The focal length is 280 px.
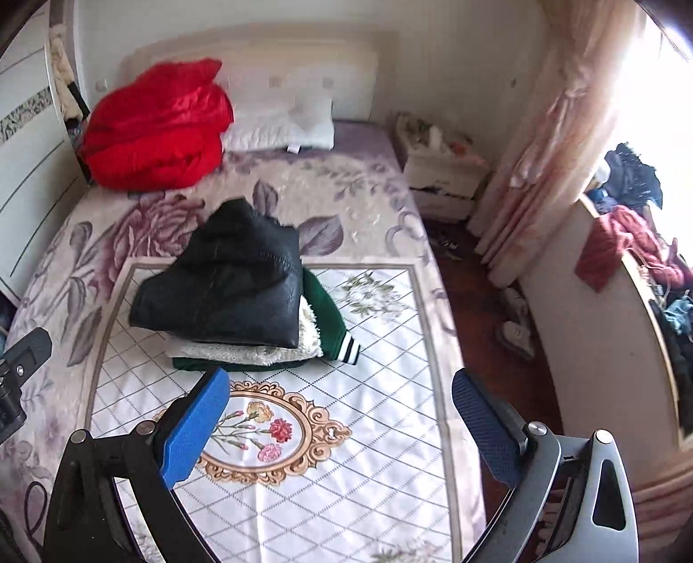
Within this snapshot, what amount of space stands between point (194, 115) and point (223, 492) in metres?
1.040

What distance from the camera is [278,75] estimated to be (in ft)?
3.151

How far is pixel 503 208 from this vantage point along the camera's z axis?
117.5cm

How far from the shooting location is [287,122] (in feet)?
3.278

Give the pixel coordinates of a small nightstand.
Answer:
[444, 171]

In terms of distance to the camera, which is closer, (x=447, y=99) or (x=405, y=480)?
(x=405, y=480)

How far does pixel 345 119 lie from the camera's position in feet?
4.014

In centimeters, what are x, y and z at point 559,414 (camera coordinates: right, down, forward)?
(102.8, 61.7, 90.1)

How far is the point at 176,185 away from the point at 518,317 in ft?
5.075

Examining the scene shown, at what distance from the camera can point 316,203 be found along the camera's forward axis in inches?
32.80

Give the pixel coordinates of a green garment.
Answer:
(328, 318)

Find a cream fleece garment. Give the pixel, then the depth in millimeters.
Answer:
(253,350), 436 millimeters

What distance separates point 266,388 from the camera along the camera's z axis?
0.496 metres

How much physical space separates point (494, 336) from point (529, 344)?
188 millimetres

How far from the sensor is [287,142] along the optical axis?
97.1cm

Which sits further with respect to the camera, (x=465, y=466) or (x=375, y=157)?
(x=375, y=157)

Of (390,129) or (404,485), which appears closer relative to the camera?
(404,485)

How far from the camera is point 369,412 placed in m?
0.497

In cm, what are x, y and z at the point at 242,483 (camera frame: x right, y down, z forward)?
(-19.2, 37.3, 38.1)

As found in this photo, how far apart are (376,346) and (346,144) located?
0.882 meters
